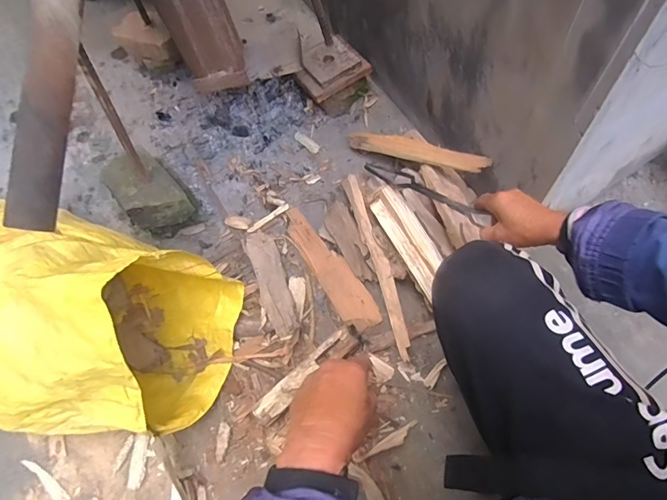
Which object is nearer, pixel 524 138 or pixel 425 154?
pixel 524 138

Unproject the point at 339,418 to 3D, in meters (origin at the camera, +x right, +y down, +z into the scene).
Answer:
(0.006, 0.126, 0.322)

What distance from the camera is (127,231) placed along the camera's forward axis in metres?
0.926

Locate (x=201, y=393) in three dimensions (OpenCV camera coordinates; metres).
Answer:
(-0.210, 0.235, 0.732)

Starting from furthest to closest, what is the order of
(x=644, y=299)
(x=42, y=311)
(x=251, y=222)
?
(x=251, y=222) → (x=42, y=311) → (x=644, y=299)

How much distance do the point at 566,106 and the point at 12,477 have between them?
93.8 centimetres

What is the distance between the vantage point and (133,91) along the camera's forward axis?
108.5 centimetres

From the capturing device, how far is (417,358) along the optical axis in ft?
2.355

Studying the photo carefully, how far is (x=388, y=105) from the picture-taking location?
3.068ft

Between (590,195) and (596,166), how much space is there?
0.336 ft

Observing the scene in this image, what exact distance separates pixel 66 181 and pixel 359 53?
67.6 centimetres

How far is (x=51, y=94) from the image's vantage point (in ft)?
1.727

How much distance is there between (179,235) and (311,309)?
12.31 inches

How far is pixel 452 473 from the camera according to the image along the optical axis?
0.444 meters

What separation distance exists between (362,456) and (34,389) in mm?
450

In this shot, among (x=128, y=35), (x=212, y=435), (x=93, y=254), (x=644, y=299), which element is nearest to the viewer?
(x=644, y=299)

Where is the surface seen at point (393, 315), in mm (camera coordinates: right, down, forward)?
(101, 109, 699)

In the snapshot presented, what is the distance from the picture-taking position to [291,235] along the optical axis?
2.699ft

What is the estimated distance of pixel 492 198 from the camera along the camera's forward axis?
49.7 centimetres

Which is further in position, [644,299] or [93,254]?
[93,254]

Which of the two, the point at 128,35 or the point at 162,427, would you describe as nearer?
the point at 162,427

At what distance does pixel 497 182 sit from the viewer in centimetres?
72.0

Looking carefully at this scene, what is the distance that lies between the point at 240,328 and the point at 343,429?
472 mm
